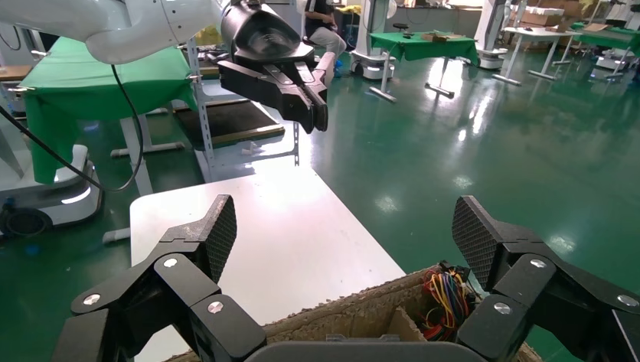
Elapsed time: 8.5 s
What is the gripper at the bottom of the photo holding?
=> It isn't holding anything; its fingers are open.
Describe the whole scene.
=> Two black gripper fingers frame a white tabletop and an open brown box with a bundle of colorful wires in it. A white robot arm with a black gripper reaches in from the upper left. Behind them is a room with a shiny green floor, tables with green covers, more robots and a seated person.
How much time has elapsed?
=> 8.5 s have elapsed.
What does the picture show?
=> A robot gripper's view of a workshop with a white table, an open box holding colorful wires, and another robot arm above.
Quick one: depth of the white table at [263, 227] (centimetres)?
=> 84.6
